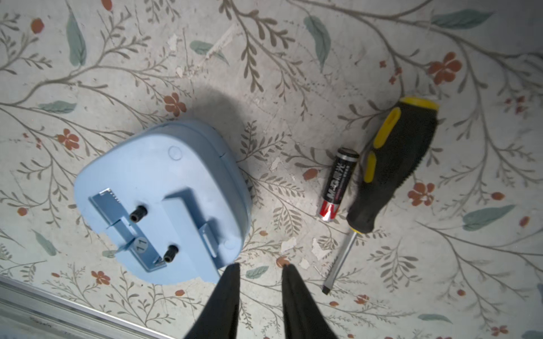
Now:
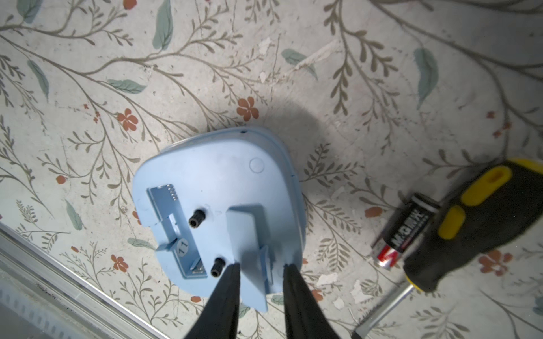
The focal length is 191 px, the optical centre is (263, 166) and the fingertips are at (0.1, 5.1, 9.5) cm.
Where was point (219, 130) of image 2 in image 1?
[147, 129]
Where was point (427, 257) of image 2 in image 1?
[359, 203]
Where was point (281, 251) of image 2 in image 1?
[220, 225]
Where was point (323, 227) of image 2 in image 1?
[272, 198]
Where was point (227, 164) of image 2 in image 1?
[149, 158]
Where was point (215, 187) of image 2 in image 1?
[146, 181]
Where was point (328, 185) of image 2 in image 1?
[265, 159]
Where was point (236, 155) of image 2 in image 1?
[154, 148]
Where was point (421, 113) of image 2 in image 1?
[325, 75]
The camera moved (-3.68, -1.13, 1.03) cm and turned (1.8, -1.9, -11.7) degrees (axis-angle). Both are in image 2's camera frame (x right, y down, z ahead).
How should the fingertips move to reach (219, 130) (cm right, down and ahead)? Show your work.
Same point in image 1: (147, 129)
Lens distortion: small
Corrected for the turn = (147, 129) rotated by (-1.8, 1.9, 11.7) degrees = (165, 114)
Parallax in x = 165 - 219 = -54 px
Pixels from centre = 165 - 263 = -98 px
Depth = (focal length * move right - pixels from centre * move ahead) / parallax = (191 * (-3.68) - (-98) * 1.03) / (-54) = (-702.88 - (-100.94)) / (-54) = -601.94 / (-54) = 11.1 cm
Right of the camera ~ -2.6 cm
Down from the camera ~ -1.9 cm
From the fingertips = (right, down, depth) - fingertips = (-2.6, -1.9, 11.1) - (0.1, 5.1, 9.5) = (-2.7, -7.0, 1.6) cm
Would closing now pinch that exact spot? no
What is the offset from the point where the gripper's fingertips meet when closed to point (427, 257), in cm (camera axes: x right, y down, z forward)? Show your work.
Same point in image 1: (359, 203)
Lens distortion: small
Corrected for the turn = (359, 203) rotated by (-1.8, 1.9, 11.7) degrees = (357, 230)
Parallax in x = 357 - 427 = -70 px
Pixels from centre = 357 - 263 = 94 px
Depth = (focal length * move right - pixels from centre * move ahead) / parallax = (191 * (-3.68) - 94 * 1.03) / (-70) = (-702.88 - 96.82) / (-70) = -799.7 / (-70) = 11.4 cm
Right of the camera ~ 9.9 cm
Down from the camera ~ 5.2 cm
From the fingertips = (right, down, depth) - fingertips = (9.9, 5.2, 11.4) - (0.1, 5.1, 9.5) = (9.8, 0.1, 1.9) cm
Would closing now pinch that exact spot? no
